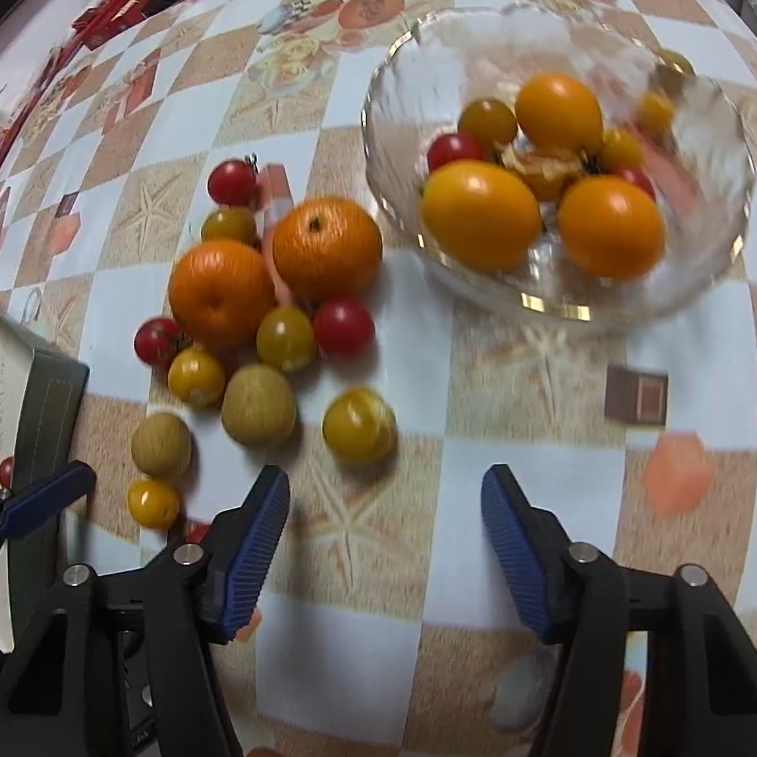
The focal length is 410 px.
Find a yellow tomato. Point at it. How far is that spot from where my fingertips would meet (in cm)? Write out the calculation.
Where the fingertips would meet: at (387, 484), depth ≈ 12.9 cm
Yellow tomato: at (360, 425), depth ≈ 11.8 cm
Forward = object depth - fingertip depth = 11.8 - 12.9 = -1.1 cm
Right of the fingertips ≈ -0.8 cm
Down from the fingertips ≈ -2.1 cm
Total distance = √(forward² + right² + down²) = √((-1.1)² + (-0.8)² + (-2.1)²) = 2.5 cm
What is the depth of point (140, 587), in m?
0.067
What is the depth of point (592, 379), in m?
0.123
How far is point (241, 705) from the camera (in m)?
0.125
